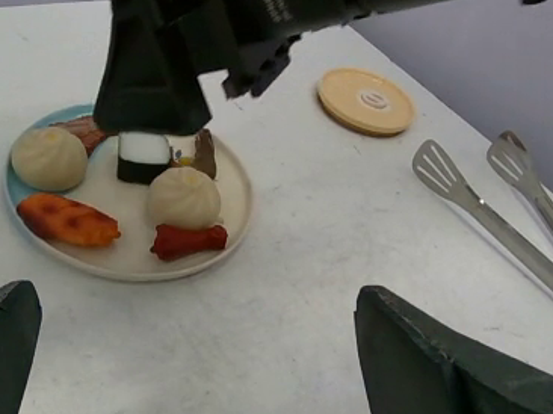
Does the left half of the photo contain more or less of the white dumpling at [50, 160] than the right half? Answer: more
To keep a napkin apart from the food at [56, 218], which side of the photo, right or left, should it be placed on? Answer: right
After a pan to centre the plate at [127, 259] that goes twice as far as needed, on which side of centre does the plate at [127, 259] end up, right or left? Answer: right
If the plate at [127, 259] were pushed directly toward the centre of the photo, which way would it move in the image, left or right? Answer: right
